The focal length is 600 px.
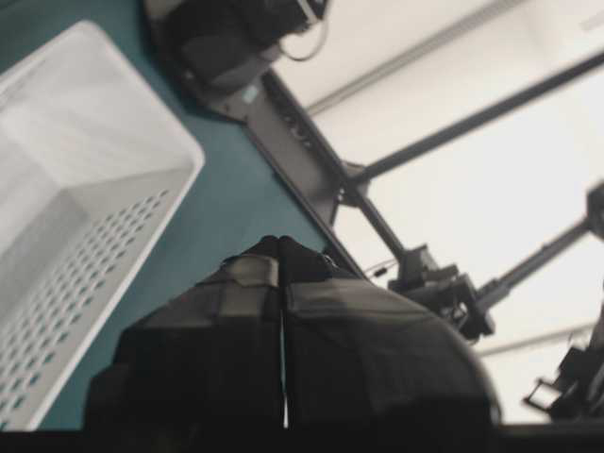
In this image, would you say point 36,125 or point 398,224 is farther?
point 398,224

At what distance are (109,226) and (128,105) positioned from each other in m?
0.10

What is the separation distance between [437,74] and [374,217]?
44.6 cm

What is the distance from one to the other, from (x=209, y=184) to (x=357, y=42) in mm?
662

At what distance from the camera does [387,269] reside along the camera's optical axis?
93.7 centimetres

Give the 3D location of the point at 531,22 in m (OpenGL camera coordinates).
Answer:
(0.449, 0.374, -1.105)

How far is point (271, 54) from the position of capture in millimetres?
671

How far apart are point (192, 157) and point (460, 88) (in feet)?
2.87

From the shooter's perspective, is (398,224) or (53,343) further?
(398,224)

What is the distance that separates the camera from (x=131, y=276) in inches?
14.26

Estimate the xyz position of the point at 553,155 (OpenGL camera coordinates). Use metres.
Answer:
(0.549, 0.139, -1.241)

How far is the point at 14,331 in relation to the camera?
15.36 inches

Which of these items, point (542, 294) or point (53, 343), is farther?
point (542, 294)

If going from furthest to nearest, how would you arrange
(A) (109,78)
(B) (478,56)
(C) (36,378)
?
(B) (478,56)
(A) (109,78)
(C) (36,378)

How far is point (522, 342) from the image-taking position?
1.66 m

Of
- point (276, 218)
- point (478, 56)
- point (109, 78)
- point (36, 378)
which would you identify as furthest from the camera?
point (478, 56)

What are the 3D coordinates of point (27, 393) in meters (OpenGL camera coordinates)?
(-0.139, -0.090, -0.309)

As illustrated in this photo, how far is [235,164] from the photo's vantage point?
687mm

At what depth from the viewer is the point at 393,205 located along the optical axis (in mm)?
1377

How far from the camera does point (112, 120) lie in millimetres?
460

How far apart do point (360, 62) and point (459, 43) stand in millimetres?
193

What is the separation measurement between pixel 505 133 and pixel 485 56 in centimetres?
17.6

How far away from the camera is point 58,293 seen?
402mm
